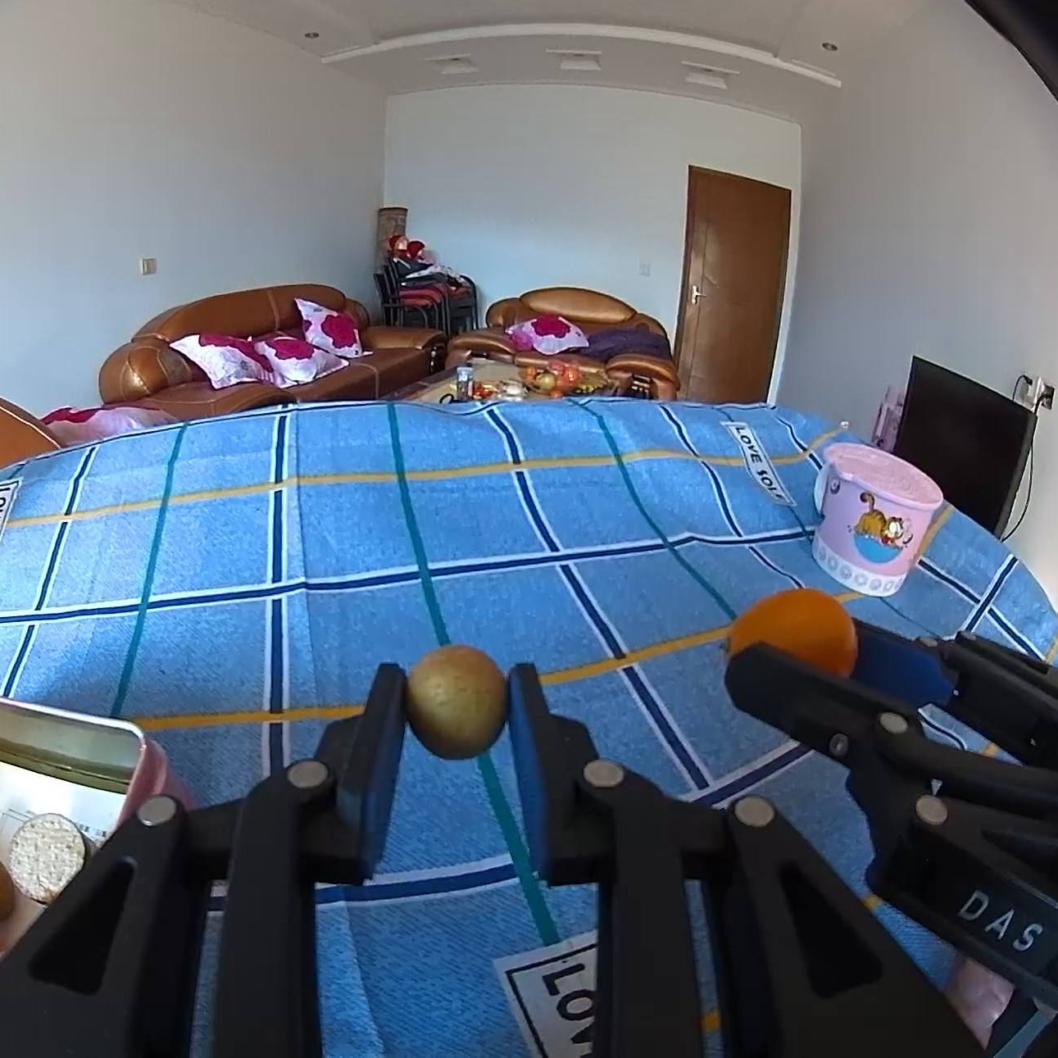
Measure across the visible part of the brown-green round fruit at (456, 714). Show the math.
Physical size ≈ 2.7 cm
Edge pixels: (456, 645), (456, 760)
Apparent size = 760 - 645 = 115 px
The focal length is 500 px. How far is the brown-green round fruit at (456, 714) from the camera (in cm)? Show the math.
Depth = focal length × physical size / apparent size = 500 × 2.7 / 115 = 11.7 cm
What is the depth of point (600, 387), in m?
2.09
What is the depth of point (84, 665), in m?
0.20
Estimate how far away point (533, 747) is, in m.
0.09
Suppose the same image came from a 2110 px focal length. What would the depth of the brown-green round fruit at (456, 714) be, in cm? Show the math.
Depth = focal length × physical size / apparent size = 2110 × 2.7 / 115 = 49.5 cm
